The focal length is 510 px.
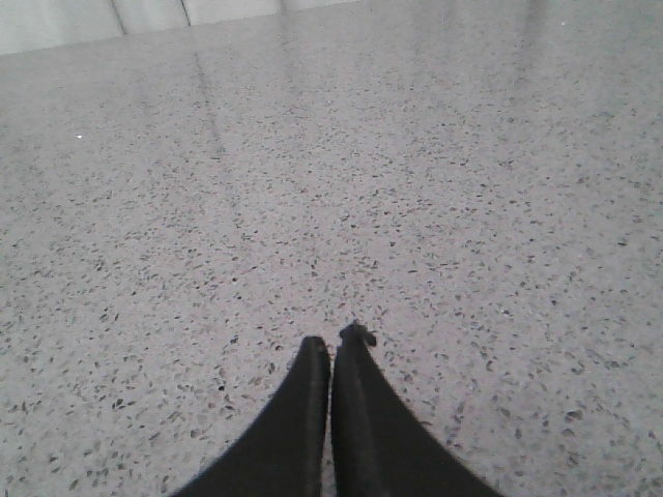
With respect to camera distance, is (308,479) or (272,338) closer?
(308,479)

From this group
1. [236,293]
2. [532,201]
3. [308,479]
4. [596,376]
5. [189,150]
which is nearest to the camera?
[308,479]

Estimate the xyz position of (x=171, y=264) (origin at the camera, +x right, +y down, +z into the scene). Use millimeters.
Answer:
(-69, 16, 221)

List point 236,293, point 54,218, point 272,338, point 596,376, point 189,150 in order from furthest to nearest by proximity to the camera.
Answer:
point 189,150, point 54,218, point 236,293, point 272,338, point 596,376

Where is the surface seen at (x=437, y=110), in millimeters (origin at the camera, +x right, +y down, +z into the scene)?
(65, -73, 317)

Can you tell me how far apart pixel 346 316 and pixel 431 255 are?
0.150 ft

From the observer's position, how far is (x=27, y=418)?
0.542 feet

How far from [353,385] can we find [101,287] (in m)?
0.160

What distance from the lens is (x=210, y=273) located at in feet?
0.697

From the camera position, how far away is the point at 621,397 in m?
0.146

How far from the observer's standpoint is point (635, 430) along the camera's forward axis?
138 mm

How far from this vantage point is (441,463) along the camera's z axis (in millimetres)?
68

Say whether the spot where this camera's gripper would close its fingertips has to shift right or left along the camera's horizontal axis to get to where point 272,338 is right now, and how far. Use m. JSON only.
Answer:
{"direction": "left", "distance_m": 0.020}

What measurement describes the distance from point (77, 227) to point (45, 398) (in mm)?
106

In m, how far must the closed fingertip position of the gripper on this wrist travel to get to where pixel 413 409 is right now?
0.047

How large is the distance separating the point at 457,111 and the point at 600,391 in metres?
0.202

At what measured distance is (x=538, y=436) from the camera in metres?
0.140

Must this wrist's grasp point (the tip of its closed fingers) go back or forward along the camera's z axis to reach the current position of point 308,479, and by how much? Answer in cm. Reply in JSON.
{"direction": "back", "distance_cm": 5.3}

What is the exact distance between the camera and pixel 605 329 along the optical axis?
166 mm

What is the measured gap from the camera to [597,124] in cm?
27.7

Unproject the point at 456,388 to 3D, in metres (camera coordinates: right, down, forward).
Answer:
(0.038, 0.049, 0.155)

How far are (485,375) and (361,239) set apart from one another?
0.267 feet

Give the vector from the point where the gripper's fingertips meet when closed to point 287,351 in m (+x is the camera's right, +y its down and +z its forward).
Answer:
(-0.015, 0.009, 0.058)

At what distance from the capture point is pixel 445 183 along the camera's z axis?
24.7cm

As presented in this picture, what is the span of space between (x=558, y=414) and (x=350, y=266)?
0.091 m

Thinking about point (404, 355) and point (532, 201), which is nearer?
point (404, 355)

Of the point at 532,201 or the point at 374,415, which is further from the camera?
the point at 532,201
